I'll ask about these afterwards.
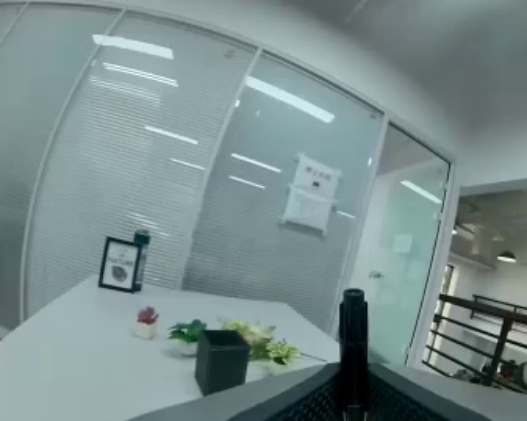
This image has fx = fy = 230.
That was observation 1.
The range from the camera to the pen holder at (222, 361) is 0.43 metres.
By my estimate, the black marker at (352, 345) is 0.09 metres from the camera.
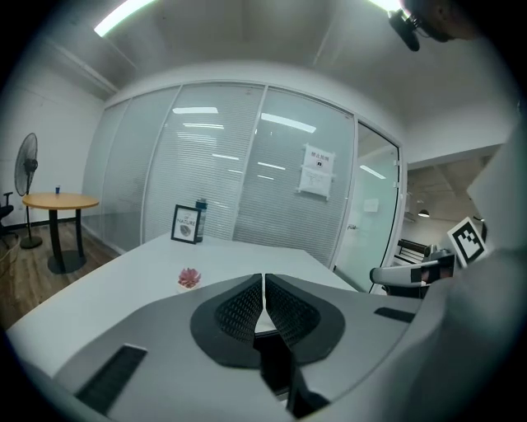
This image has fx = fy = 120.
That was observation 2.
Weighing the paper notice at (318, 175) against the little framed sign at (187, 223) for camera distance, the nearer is the little framed sign.
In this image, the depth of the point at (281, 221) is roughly 1.15 metres.
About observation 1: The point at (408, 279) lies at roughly 1.80 metres from the camera.
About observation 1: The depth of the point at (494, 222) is 2.27 metres.
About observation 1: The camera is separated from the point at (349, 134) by 1.72 metres.
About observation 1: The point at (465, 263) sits 2.51 metres from the camera.
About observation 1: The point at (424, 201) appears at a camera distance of 1.89 metres.
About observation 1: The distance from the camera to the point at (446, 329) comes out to 1.87 metres.
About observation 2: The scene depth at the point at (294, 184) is 1.13 metres.
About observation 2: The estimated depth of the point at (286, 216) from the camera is 1.15 metres.
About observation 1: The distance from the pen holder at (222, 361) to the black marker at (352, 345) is 0.43 metres.
